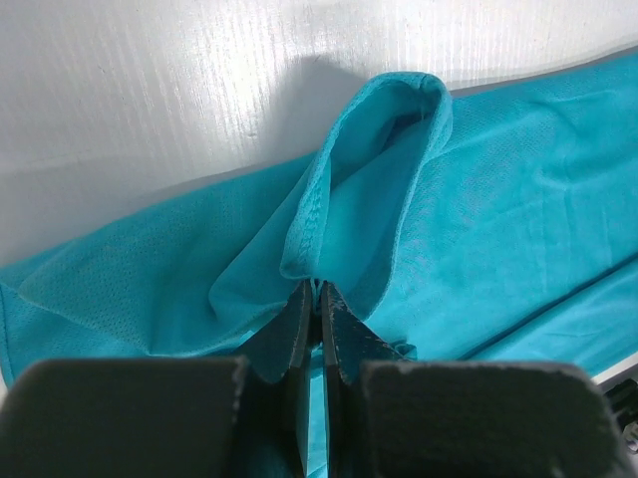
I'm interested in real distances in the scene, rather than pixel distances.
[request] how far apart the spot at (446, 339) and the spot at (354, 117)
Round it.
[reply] About 17 cm apart.
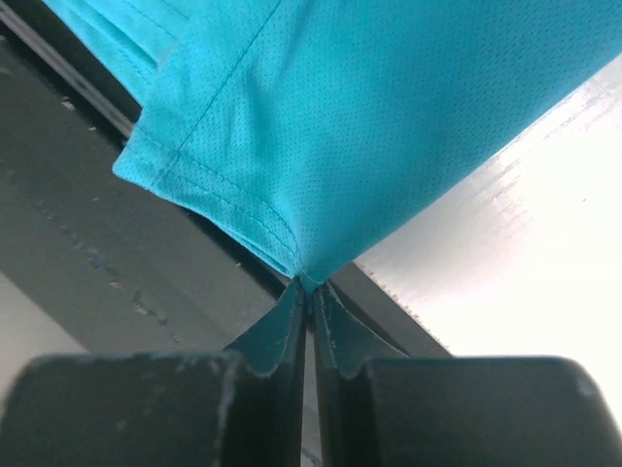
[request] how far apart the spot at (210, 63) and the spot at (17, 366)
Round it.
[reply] About 27 cm apart.
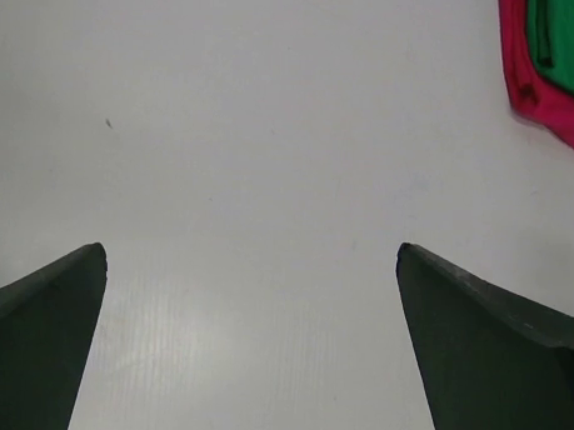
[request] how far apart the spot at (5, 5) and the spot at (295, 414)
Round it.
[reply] About 35 cm apart.
